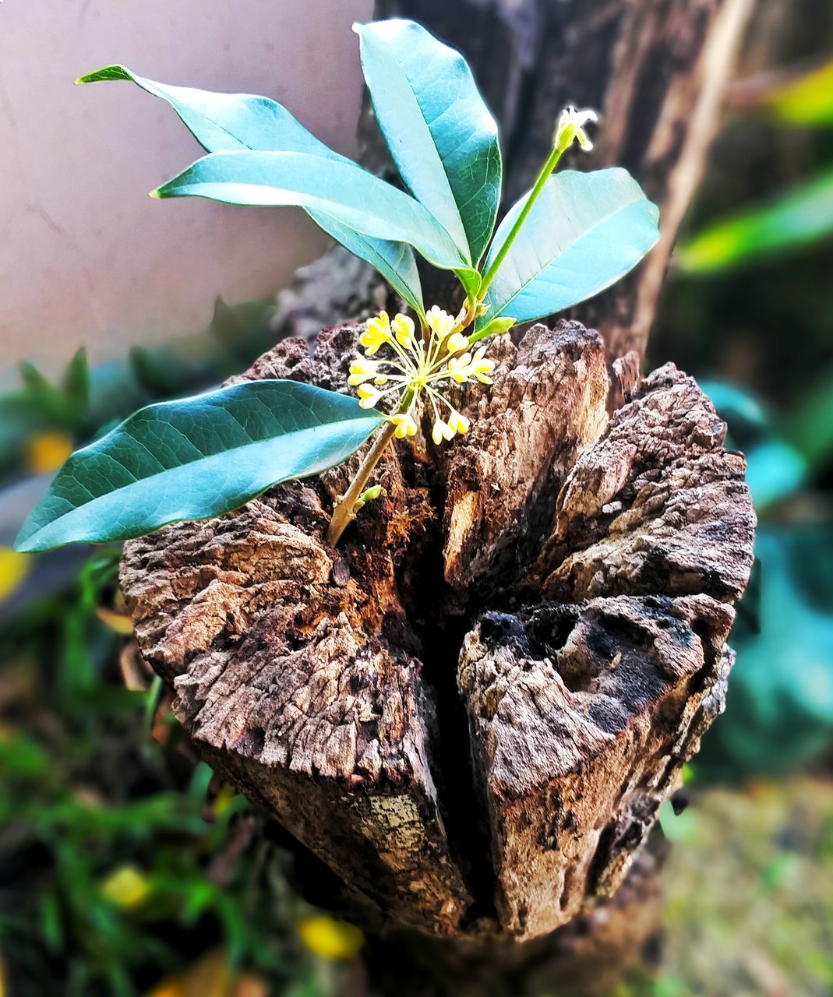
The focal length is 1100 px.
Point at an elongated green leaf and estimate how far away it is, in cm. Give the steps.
Pixel: (195, 462)
Edges: (16, 542), (372, 411)
Size in the image = sqrt((372 - 16)^2 + (542 - 411)^2) = 379 px
True size ≈ 7.2 cm
Depth = focal length * true size / size in the image = 1100 * 7.2 / 379 = 20.9 cm
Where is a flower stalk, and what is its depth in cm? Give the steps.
Pixel: (434, 350)
Edges: (326, 538), (587, 110)
Size in the image = sqrt((587 - 326)^2 + (538 - 110)^2) = 501 px
True size ≈ 10.1 cm
Depth = focal length * true size / size in the image = 1100 * 10.1 / 501 = 22.2 cm
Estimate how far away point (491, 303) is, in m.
0.229
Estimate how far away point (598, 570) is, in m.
0.227
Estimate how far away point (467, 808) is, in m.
0.227
